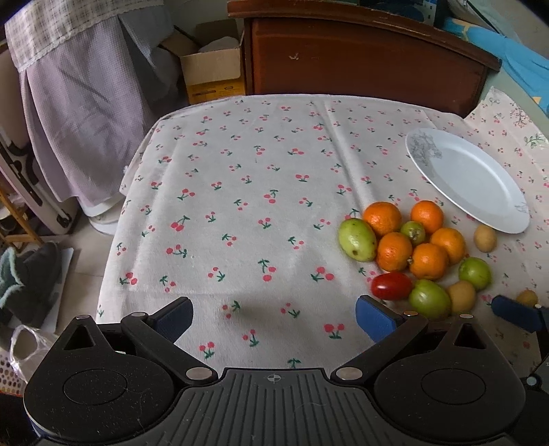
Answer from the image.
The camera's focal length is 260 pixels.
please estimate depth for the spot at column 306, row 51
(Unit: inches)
approximately 12.4 in
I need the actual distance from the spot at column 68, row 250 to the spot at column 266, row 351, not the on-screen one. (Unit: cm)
approximately 73.8 cm
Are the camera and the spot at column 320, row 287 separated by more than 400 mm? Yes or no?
no
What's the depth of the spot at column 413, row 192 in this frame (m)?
approximately 0.247 m
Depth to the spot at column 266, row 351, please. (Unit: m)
approximately 0.156 m
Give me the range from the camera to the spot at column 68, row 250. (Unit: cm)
approximately 57.5 cm
